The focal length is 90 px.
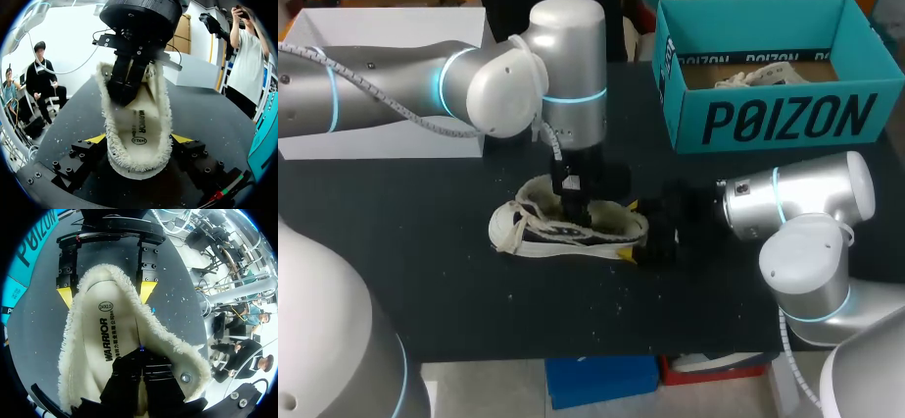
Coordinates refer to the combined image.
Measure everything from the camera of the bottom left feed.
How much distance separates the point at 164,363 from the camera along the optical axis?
78 millimetres

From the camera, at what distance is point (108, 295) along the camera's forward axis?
98 millimetres

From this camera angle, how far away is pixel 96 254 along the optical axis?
0.397 ft

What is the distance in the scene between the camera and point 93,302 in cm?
9.3

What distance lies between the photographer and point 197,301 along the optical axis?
0.571ft

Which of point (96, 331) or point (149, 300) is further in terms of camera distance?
point (149, 300)

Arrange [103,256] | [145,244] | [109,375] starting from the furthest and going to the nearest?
[103,256], [109,375], [145,244]

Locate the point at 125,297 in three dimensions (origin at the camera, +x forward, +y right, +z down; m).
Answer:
(0.097, -0.020, -0.021)

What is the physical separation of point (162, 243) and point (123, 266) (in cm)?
13.1

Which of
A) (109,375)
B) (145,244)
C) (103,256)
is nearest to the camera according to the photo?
(145,244)

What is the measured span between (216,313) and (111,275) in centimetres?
116.5

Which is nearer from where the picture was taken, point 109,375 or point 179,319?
point 109,375

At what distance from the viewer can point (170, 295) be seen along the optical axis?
0.153m

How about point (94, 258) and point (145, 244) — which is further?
point (94, 258)

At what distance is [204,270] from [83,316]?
40.46 inches

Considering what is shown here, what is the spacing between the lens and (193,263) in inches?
50.54

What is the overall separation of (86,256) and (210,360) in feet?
6.380

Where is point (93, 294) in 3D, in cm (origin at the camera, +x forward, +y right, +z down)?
(9.2, -5.8, -2.6)

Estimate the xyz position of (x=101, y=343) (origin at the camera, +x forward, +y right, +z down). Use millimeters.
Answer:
(105, -53, 33)

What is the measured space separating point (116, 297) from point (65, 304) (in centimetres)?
9.1

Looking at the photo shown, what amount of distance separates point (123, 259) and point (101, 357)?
158 millimetres

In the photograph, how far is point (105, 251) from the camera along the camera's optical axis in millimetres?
126

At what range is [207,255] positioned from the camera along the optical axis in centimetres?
146.3
